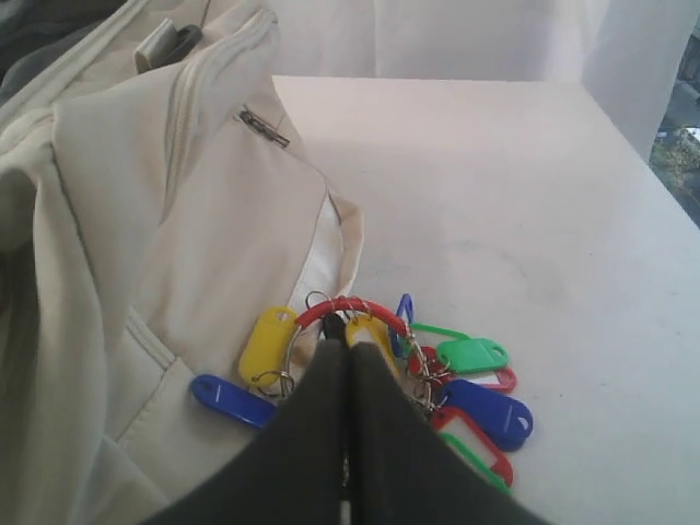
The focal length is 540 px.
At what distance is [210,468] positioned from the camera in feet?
0.787

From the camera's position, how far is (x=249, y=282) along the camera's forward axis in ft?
1.013

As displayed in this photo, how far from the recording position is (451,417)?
282mm

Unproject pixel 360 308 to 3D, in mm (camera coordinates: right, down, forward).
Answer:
(7, 40, 310)

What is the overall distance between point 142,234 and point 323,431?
14.5cm

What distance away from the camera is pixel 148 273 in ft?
0.855

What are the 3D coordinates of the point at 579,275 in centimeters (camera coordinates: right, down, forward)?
(16.8, 2.5, 39.4)

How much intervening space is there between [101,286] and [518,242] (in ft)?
1.059

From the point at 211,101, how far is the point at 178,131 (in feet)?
0.075

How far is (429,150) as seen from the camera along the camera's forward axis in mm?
547

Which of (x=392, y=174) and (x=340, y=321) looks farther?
(x=392, y=174)

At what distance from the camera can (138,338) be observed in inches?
9.56

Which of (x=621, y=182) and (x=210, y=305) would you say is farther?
(x=621, y=182)

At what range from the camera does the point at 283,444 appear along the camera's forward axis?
0.076 metres

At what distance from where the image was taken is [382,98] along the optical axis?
2.132 ft

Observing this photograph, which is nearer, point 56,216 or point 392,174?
point 56,216

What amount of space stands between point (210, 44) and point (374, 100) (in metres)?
0.402
